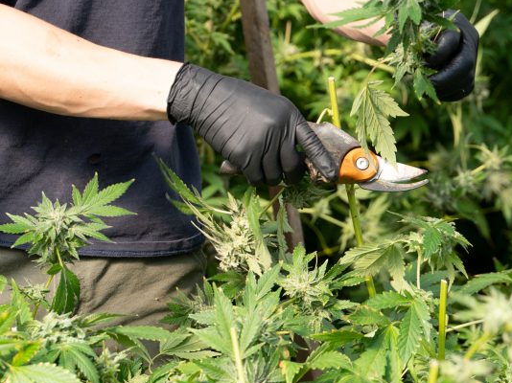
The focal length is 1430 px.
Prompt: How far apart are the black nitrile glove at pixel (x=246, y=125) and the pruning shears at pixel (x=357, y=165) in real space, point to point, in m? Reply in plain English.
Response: Taking depth into account, the black nitrile glove at pixel (x=246, y=125) and the pruning shears at pixel (x=357, y=165) are 0.12 metres apart.

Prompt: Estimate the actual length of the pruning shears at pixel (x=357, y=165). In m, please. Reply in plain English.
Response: Physically, the pruning shears at pixel (x=357, y=165) is about 0.19 metres in length.

